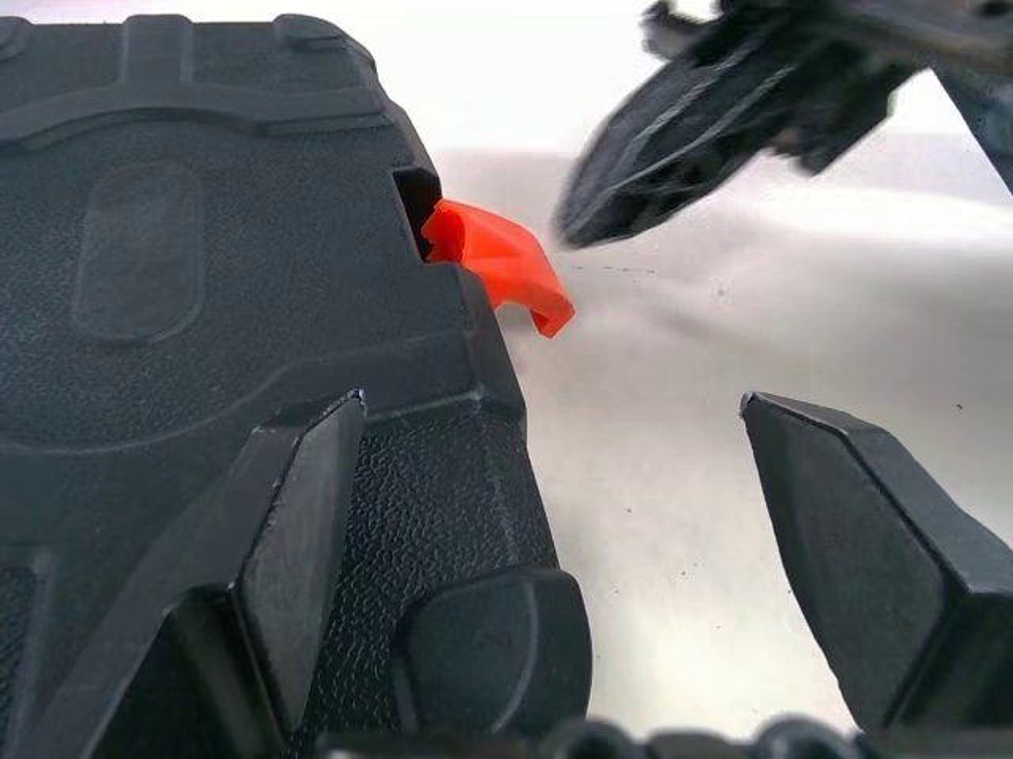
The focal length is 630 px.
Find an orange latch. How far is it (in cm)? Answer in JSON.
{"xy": [499, 269], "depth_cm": 15.5}
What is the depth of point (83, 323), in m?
0.119
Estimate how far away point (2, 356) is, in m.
0.112
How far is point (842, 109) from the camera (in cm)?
15.1
